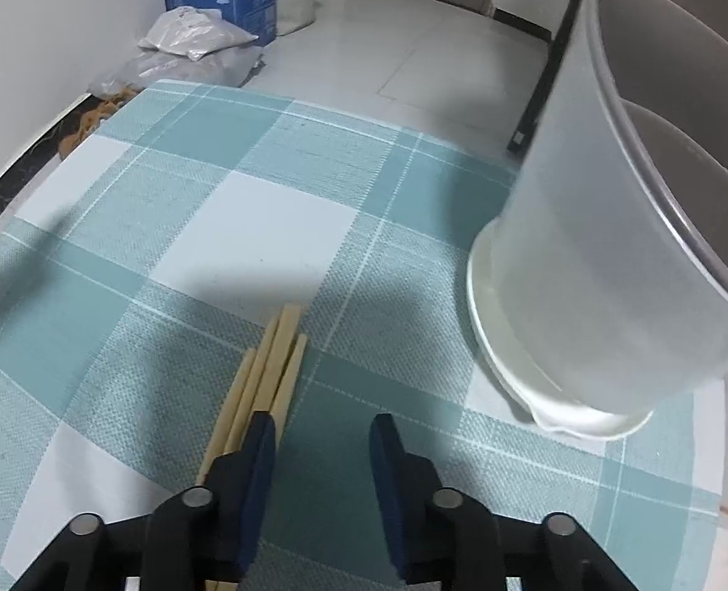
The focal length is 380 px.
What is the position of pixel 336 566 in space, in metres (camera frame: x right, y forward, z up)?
(-0.007, 0.103, -0.089)

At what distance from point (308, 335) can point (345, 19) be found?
1.672 m

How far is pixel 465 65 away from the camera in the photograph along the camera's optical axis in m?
1.209

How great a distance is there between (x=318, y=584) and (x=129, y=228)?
17.3cm

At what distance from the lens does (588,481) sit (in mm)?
128

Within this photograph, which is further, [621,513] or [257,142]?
[257,142]

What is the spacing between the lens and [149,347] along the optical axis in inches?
5.19

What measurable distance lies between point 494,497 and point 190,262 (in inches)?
6.15

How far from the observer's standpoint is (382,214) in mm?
184

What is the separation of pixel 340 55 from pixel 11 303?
127.7cm

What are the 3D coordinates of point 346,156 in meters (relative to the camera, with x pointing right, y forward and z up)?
(-0.008, 0.202, 0.077)

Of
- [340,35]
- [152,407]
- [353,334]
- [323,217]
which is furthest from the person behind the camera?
[340,35]

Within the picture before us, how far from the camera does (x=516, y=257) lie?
0.118 m

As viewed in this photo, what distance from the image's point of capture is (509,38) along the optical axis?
1.537 meters

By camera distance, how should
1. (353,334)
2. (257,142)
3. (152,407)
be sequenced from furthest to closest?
1. (257,142)
2. (353,334)
3. (152,407)

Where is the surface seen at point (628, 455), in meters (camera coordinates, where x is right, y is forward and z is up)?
(0.125, 0.136, -0.070)

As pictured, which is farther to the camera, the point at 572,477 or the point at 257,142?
the point at 257,142

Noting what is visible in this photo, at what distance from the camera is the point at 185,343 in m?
0.136

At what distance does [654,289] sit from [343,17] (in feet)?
5.767

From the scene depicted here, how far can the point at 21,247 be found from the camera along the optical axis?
0.467ft

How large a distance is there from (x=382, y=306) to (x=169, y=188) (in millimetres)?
124

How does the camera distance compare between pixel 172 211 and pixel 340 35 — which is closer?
pixel 172 211

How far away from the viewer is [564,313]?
100 millimetres
